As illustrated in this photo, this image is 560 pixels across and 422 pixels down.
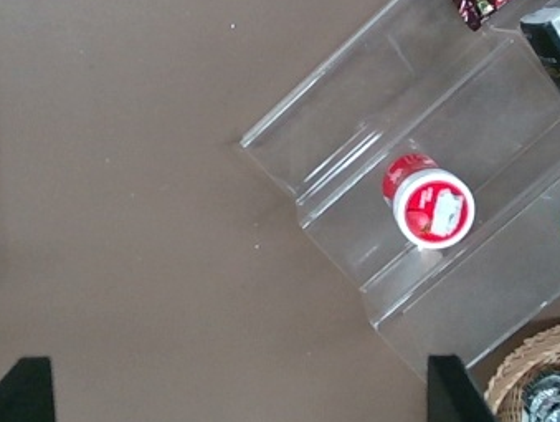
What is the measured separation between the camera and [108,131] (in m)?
0.611

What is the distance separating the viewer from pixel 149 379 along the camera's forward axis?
682 millimetres

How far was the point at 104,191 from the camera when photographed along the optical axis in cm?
62.7

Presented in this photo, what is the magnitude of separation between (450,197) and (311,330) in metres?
0.285

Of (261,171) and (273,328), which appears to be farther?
(273,328)

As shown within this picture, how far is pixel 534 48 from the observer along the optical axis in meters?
0.476

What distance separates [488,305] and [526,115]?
7.12 inches

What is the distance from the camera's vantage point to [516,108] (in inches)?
23.31

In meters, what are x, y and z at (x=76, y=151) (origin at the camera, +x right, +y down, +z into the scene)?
(-0.192, -0.056, 0.617)

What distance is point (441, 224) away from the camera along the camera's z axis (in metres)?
0.415

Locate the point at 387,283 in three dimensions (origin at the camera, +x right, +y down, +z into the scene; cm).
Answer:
(8.9, 6.0, 55.4)

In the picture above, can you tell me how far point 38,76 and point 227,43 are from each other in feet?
0.584

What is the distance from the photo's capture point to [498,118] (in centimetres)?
59.4

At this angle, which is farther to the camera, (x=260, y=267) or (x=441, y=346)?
(x=260, y=267)

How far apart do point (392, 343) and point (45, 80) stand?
0.386 meters

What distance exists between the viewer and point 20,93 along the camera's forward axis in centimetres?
60.4

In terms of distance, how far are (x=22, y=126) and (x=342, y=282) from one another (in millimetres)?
338

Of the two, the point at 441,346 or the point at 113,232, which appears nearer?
the point at 441,346

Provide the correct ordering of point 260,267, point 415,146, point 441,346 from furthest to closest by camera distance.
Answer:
point 260,267 > point 415,146 > point 441,346

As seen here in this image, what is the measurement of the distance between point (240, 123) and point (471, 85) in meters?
0.214

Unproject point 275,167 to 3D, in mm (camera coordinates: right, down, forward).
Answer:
(-4, -40, 609)

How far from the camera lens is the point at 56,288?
0.658 metres

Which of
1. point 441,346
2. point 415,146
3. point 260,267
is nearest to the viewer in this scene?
point 441,346
